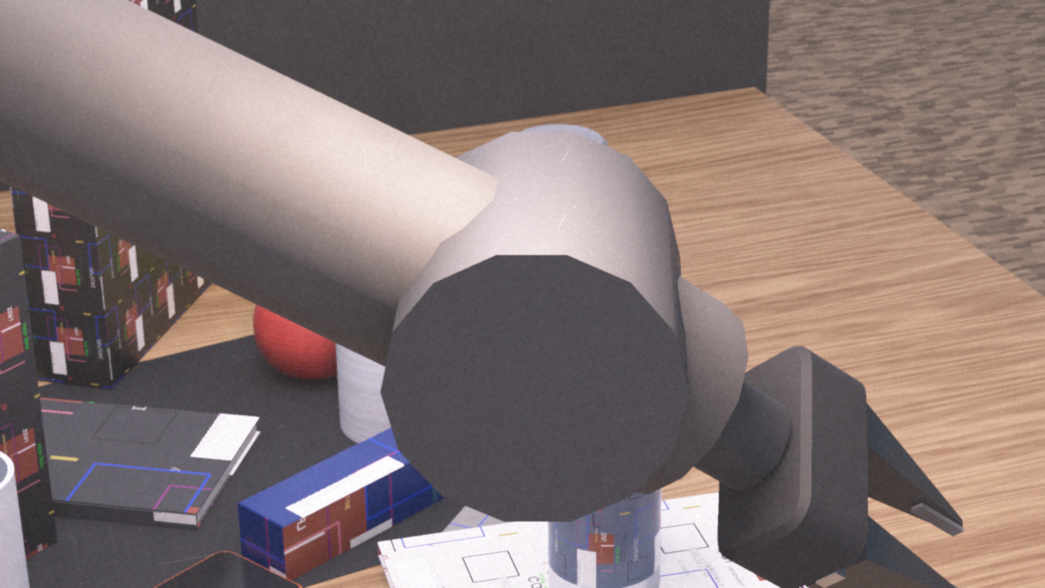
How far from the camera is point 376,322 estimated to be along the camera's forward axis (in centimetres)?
78.0

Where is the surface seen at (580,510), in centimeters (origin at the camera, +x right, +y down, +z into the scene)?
(2.1, 7.9, 77.7)

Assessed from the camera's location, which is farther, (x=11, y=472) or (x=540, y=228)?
(x=11, y=472)

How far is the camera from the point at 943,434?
1385mm

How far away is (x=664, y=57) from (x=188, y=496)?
2.635ft

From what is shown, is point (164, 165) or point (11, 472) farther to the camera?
point (11, 472)

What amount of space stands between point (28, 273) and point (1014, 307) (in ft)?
2.313

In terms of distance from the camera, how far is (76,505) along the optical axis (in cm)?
129.5

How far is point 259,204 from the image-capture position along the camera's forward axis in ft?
2.531

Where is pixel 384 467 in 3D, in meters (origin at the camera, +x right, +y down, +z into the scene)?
(-0.083, 0.104, 1.275)

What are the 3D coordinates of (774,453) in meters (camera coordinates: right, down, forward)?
(0.100, 0.064, 0.845)

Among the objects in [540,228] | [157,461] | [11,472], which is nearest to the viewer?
[540,228]

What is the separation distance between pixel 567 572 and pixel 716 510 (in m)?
0.135

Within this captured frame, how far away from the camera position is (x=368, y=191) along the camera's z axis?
773 millimetres

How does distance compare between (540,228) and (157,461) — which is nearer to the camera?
(540,228)

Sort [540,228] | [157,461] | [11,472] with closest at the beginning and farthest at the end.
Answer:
[540,228]
[11,472]
[157,461]

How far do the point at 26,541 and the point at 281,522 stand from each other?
159 mm

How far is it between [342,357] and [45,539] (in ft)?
0.731

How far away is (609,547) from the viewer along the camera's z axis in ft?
3.756

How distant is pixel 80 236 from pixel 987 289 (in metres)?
0.665

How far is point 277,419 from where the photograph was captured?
1.412 metres

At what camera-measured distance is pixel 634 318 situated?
0.742 m

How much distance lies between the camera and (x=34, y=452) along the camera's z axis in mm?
1241
